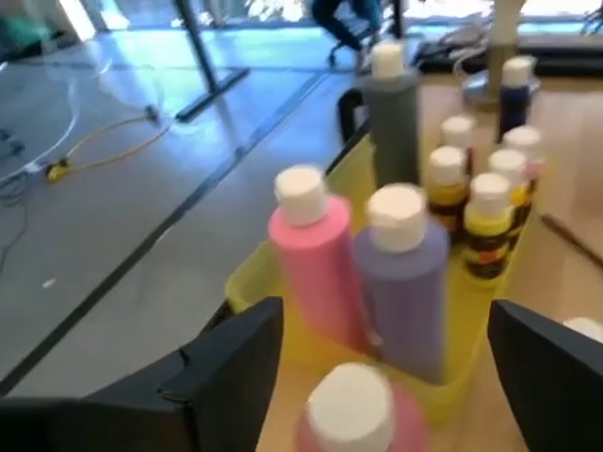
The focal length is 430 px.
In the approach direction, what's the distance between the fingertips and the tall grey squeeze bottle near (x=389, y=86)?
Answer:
About 0.287 metres along the axis.
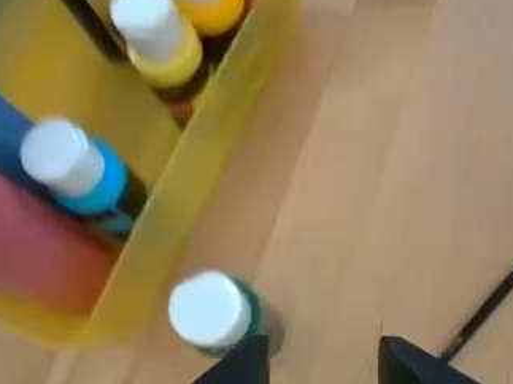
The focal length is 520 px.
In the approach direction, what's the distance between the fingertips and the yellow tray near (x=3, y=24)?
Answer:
About 0.284 metres along the axis.
